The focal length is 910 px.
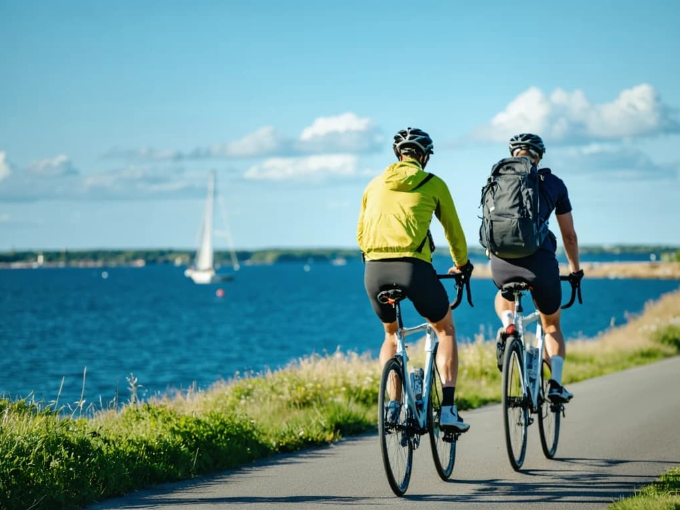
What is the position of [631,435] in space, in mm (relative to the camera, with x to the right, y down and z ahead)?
(2859, 1766, 8885)

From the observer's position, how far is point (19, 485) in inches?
230

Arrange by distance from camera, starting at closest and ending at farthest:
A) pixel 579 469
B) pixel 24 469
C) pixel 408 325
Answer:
pixel 24 469, pixel 579 469, pixel 408 325

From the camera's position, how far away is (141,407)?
846 cm

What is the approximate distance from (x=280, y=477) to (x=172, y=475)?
825mm

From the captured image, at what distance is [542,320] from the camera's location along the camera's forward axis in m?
7.55

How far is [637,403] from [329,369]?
13.1 feet

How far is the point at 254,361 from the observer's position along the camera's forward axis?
4042cm

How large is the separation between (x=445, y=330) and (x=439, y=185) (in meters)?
1.03

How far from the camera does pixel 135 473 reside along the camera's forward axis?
675 cm

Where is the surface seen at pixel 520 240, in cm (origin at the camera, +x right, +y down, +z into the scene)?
(136, -11, 684)

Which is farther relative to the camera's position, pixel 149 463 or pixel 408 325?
pixel 408 325

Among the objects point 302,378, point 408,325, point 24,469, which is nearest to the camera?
point 24,469

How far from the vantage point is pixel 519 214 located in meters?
6.85

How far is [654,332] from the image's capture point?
21348mm

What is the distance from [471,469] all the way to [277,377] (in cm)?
466

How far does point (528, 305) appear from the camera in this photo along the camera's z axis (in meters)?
64.9

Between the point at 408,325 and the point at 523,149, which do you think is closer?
the point at 523,149

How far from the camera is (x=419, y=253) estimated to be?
6003 millimetres

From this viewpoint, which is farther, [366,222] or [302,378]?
[302,378]

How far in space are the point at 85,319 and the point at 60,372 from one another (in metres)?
39.4

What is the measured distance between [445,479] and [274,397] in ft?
14.0

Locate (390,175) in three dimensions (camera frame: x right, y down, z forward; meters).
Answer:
(0.34, -0.53, 6.09)
